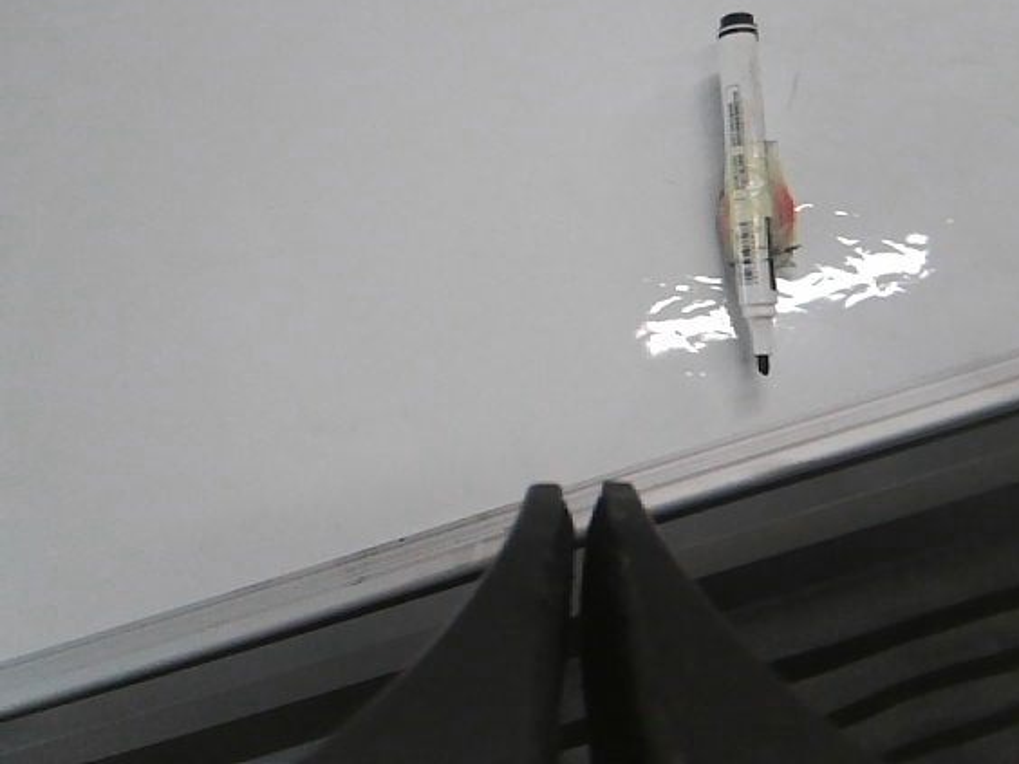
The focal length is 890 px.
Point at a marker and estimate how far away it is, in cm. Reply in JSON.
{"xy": [748, 199], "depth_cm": 33.6}
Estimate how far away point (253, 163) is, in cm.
36.7
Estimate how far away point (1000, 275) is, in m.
0.35
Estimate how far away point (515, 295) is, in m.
0.36
